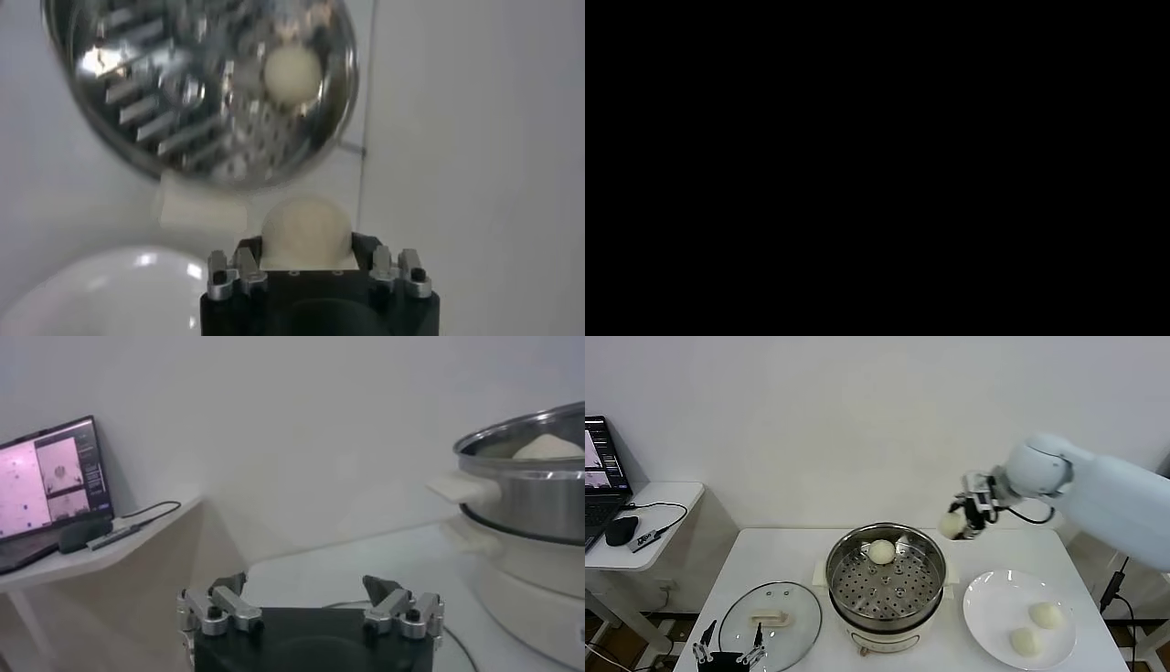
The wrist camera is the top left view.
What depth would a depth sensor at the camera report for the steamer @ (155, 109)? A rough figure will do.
313 mm.
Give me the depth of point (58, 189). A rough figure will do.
388 mm.
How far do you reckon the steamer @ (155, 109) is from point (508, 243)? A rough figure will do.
424 mm.
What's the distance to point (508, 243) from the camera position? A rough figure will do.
352 mm.
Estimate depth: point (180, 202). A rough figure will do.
269 mm.
